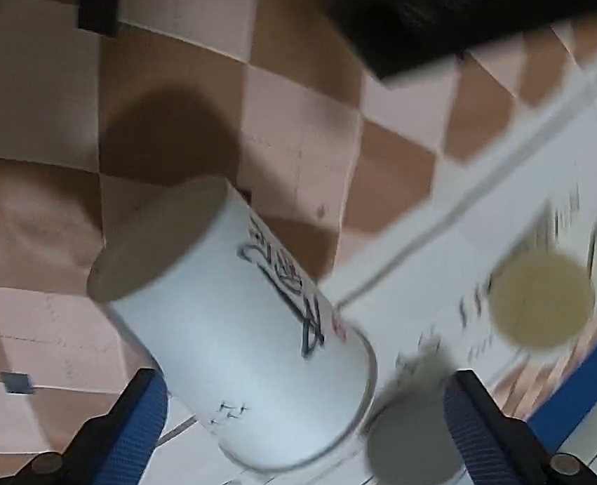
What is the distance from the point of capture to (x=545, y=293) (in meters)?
0.265

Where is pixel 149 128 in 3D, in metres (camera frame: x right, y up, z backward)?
(-0.050, 0.038, -0.135)

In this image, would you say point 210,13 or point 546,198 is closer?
point 210,13

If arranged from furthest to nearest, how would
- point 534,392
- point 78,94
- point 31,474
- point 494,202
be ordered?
point 534,392, point 494,202, point 78,94, point 31,474

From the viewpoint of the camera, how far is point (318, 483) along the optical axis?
12.52 inches

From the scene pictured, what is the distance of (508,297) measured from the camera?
0.913 feet

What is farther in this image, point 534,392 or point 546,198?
point 534,392

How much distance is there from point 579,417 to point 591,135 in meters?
1.142

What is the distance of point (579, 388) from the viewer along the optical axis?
103.9cm

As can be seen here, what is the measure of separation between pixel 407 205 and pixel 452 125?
45 mm

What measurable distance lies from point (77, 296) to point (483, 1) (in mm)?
162

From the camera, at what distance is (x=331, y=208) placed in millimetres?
187

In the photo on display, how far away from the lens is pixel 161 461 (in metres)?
0.217

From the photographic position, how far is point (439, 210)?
22.0 centimetres

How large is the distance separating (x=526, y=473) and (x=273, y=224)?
13.3 cm

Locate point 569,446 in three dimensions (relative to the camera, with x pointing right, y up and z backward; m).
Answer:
(0.835, -0.618, -1.032)

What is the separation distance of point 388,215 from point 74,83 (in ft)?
0.486

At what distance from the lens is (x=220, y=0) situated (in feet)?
0.405

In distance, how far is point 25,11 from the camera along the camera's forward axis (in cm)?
9.6

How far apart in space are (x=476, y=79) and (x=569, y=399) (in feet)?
4.077

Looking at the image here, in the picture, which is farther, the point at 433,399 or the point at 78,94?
the point at 433,399

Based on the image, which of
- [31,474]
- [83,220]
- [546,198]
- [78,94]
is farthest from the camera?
[546,198]

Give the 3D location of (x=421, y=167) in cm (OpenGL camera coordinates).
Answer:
(5.8, 3.6, -19.9)
